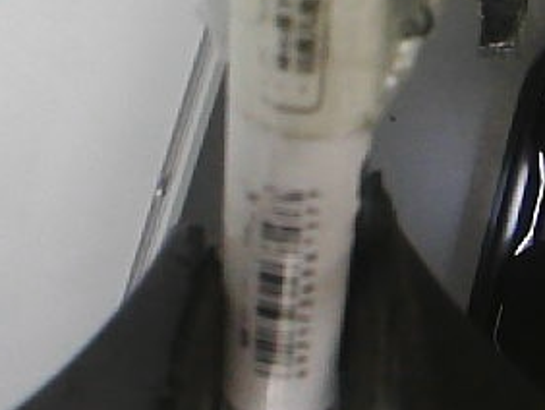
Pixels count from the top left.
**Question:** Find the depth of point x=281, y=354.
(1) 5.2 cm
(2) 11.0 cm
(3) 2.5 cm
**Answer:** (2)

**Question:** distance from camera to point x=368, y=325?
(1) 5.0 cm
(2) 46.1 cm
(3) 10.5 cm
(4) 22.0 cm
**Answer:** (3)

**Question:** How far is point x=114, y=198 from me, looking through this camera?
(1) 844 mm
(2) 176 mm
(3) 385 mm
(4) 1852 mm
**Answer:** (3)

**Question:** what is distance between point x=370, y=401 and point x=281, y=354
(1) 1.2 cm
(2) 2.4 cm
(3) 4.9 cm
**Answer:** (1)

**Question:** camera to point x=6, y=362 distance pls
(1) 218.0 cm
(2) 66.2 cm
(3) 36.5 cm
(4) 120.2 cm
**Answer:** (3)

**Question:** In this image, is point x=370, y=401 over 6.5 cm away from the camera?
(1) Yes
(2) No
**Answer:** (1)

